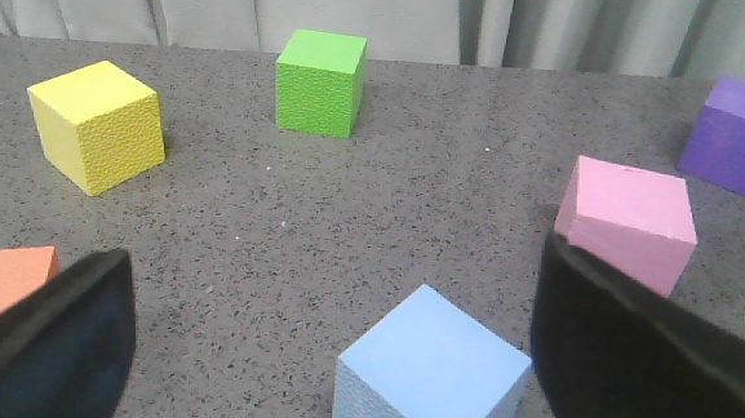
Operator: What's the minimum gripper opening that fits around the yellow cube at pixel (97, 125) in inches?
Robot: around 3.5 inches
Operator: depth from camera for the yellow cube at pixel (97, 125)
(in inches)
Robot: around 16.1 inches
